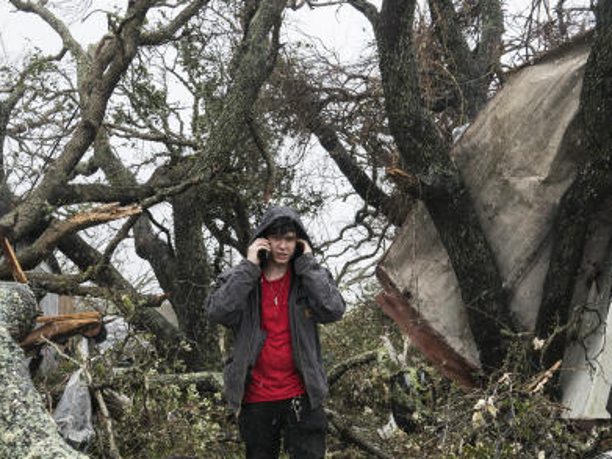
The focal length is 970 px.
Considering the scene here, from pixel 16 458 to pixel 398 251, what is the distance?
7.49m

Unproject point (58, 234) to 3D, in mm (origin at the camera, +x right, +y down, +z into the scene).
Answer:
(-3140, 69, 12245)

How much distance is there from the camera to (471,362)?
9.44 m

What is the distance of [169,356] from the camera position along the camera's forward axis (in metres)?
12.5

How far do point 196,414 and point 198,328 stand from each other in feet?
16.2

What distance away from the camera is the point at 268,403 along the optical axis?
206 inches

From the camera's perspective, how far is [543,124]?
9.12 m

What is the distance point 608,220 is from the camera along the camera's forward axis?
29.1 ft

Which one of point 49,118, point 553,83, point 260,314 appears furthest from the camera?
point 49,118

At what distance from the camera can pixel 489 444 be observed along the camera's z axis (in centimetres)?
652

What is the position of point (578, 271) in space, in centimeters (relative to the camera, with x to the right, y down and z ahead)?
(249, 40, 890)

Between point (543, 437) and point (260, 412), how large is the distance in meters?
2.49

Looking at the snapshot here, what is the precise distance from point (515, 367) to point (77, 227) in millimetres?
6360

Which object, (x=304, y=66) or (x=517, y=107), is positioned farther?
(x=304, y=66)

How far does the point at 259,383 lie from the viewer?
17.2ft

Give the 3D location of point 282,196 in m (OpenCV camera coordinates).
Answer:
(-0.38, -0.50, 15.50)

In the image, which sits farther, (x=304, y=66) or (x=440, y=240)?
(x=304, y=66)

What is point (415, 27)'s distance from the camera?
12.3 m

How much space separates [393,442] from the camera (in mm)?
8800

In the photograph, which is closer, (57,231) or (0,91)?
(57,231)

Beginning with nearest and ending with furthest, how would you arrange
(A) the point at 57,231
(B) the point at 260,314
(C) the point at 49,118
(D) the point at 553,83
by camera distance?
(B) the point at 260,314, (D) the point at 553,83, (A) the point at 57,231, (C) the point at 49,118

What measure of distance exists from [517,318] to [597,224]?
44.4 inches

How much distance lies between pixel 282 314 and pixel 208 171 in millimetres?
7838
